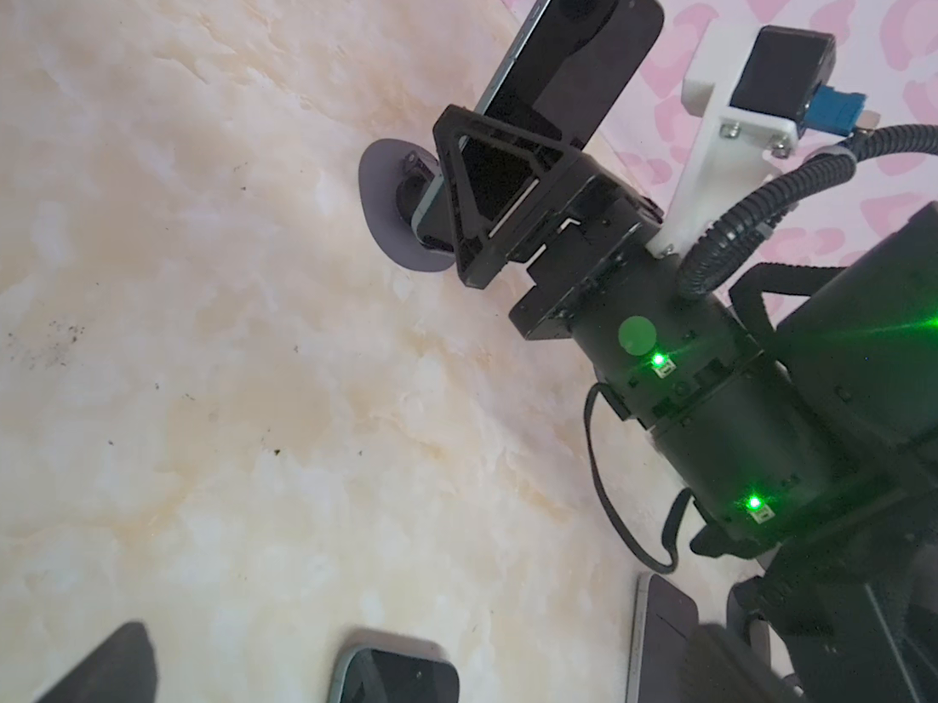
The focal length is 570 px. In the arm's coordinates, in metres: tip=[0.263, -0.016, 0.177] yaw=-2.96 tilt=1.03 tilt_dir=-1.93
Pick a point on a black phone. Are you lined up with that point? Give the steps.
Black phone: at (593, 26)
Spot straight below the gripper: (127, 599)
Offset right in the picture ≈ 0.122 m
Offset up in the picture ≈ 0.226 m
Picture right, in the arm's axes = (cos(yaw), sin(yaw)) = (cos(-2.96), sin(-2.96)) = (-0.984, -0.181)
Picture up, in the arm's axes = (-sin(yaw), cos(yaw)) = (0.181, -0.984)
Move = offset right × picture right + offset up × picture up = 0.122 × (-0.984, -0.181) + 0.226 × (0.181, -0.984) = (-0.079, -0.244) m
Target = tip + move = (0.263, -0.016) + (-0.079, -0.244) = (0.184, -0.260) m
Distance to move = √((-0.079)² + (-0.244)²) = 0.256 m
Lined up (within 0.02 m)? 0.256 ≥ 0.02, so no
